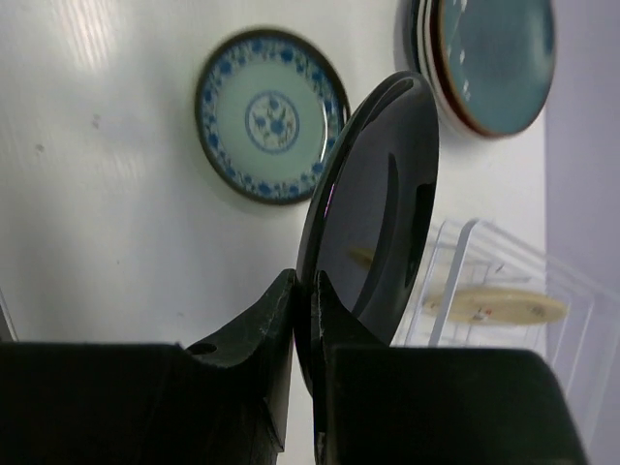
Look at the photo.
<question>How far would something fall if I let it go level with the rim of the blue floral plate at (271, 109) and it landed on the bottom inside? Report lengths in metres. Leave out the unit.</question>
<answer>0.010</answer>
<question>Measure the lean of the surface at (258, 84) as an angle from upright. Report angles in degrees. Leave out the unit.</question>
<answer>87</answer>
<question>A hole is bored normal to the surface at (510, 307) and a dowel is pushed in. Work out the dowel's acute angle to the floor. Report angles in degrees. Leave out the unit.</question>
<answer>28</answer>
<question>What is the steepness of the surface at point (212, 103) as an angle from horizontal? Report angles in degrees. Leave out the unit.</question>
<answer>25</answer>
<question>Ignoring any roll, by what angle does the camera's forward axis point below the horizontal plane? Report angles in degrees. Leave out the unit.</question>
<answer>58</answer>
